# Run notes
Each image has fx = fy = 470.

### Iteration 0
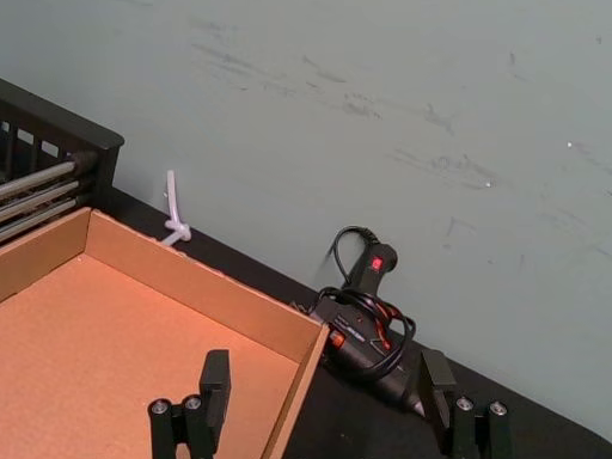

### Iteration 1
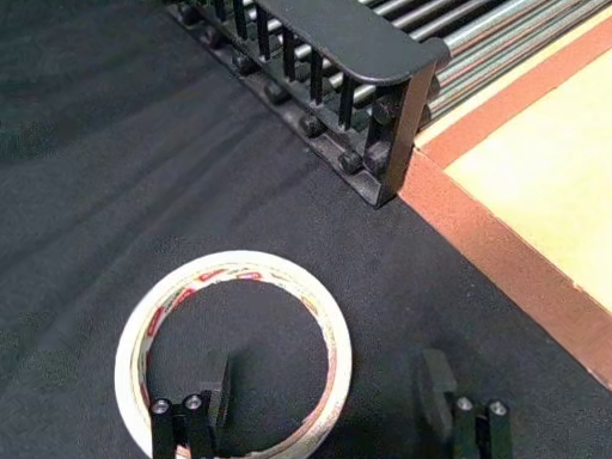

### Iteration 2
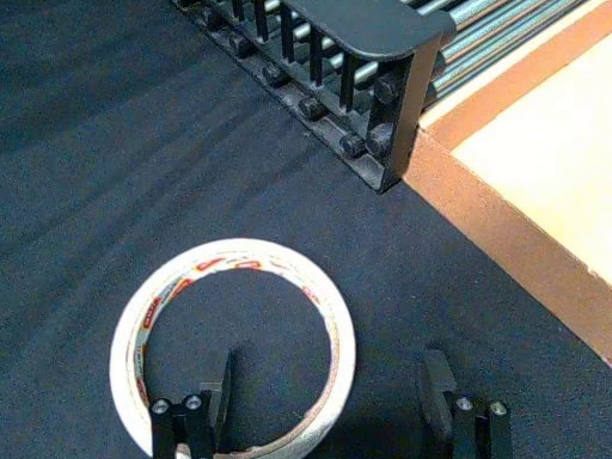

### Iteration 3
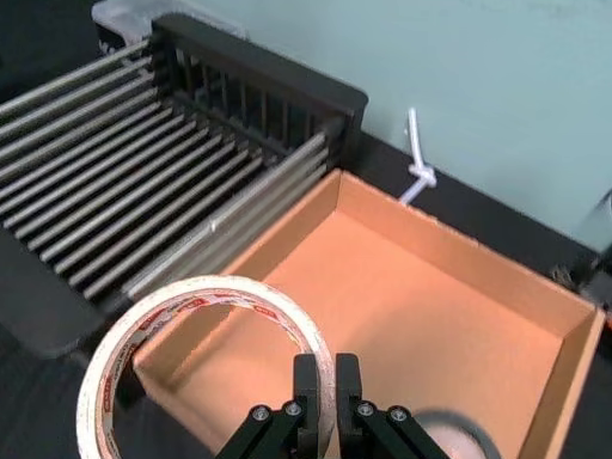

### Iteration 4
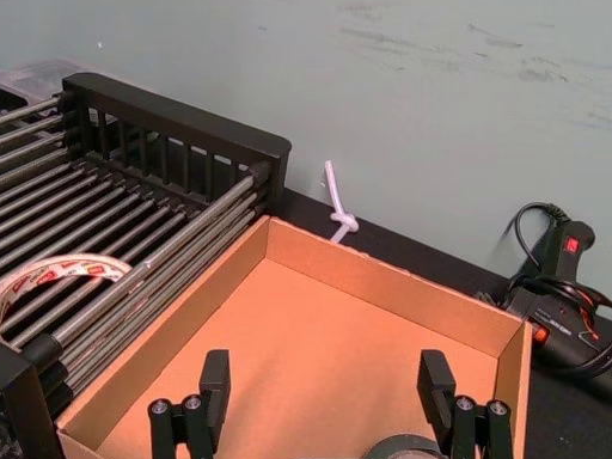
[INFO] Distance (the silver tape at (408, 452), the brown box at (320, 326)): 11.2cm
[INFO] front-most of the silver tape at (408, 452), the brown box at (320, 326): the silver tape
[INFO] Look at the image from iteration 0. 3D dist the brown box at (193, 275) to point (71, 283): 8.5cm
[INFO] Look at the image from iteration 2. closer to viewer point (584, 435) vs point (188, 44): point (584, 435)
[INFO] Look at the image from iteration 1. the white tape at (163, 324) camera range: 19.9cm
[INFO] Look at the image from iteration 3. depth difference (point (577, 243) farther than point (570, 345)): 8.0cm
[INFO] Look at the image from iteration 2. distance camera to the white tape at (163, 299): 19.3cm
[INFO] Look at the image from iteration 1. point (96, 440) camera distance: 17.7cm
